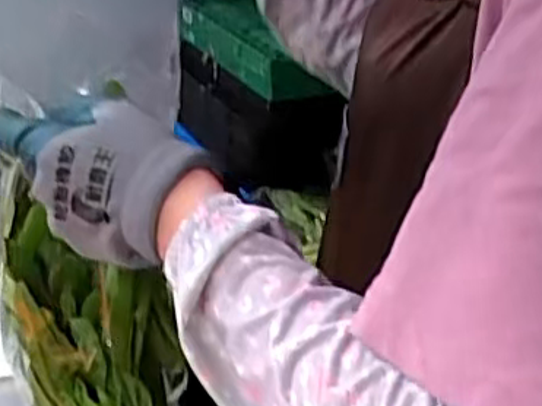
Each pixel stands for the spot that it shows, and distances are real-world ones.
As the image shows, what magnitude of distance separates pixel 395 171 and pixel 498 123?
168 millimetres

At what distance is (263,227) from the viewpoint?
0.421 meters

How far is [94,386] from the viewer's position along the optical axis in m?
0.573

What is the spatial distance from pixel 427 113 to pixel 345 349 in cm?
17.7

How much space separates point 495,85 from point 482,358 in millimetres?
108

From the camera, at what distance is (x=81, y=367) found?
56.4cm

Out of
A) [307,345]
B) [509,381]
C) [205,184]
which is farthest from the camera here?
[205,184]

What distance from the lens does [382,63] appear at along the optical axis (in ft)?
1.506

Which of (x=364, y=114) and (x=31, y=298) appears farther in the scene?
(x=31, y=298)

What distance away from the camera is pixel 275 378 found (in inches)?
15.24

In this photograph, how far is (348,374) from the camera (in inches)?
14.55

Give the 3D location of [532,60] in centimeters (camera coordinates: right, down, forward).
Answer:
(9.8, -5.4, 33.1)

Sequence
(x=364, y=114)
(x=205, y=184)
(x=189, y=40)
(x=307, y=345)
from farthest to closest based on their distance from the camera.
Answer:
1. (x=189, y=40)
2. (x=364, y=114)
3. (x=205, y=184)
4. (x=307, y=345)

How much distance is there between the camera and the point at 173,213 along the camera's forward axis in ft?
1.400

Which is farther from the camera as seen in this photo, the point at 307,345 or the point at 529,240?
the point at 307,345

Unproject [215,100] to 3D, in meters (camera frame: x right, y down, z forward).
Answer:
(-0.083, -0.154, 1.318)

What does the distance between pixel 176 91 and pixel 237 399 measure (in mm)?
1038

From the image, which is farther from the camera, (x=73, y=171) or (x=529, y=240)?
(x=73, y=171)

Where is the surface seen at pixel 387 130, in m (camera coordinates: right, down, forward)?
(0.066, -0.041, 0.496)

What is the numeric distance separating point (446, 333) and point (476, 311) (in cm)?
1.5

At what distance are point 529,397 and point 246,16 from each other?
910 mm

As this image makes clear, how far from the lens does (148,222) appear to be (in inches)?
17.30

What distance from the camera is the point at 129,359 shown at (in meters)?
0.575
